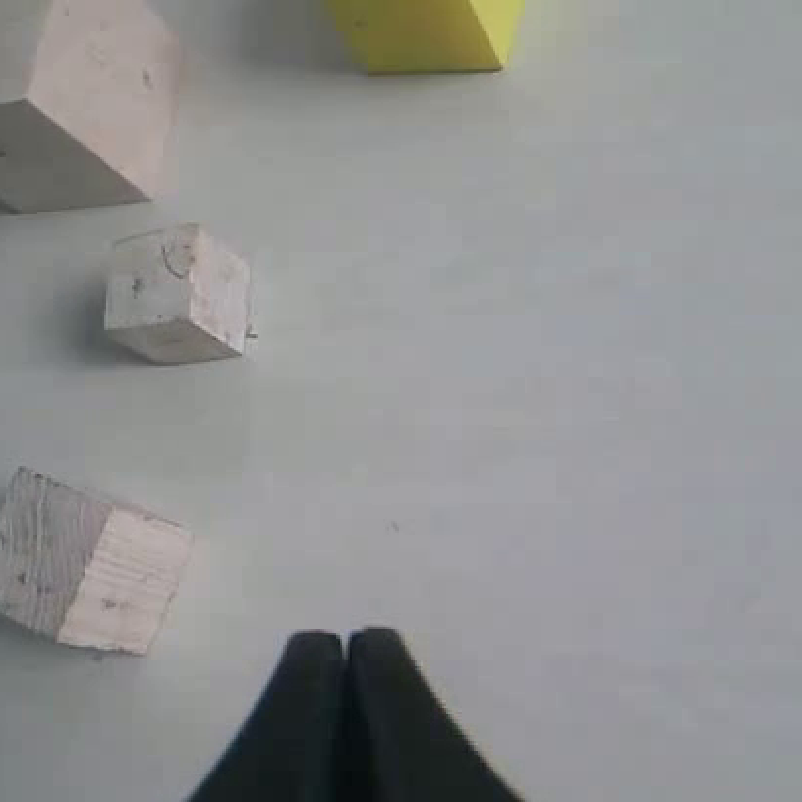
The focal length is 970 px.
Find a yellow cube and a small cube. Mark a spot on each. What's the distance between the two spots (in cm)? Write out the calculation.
Yellow cube: at (396, 34), depth ≈ 35.8 cm
Small cube: at (81, 569), depth ≈ 32.7 cm
Offset in the image plane ≈ 22.0 cm
Depth offset = 35.8 − 32.7 = 3.1 cm
Distance = √(offset in the image plane² + depth offset²) = √(22.0² + 3.1²) = 22.2 cm
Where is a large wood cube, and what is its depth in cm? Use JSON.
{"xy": [42, 97], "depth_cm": 36.1}
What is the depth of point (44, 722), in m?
0.378
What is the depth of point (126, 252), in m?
0.373
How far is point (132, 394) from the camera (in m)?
0.404
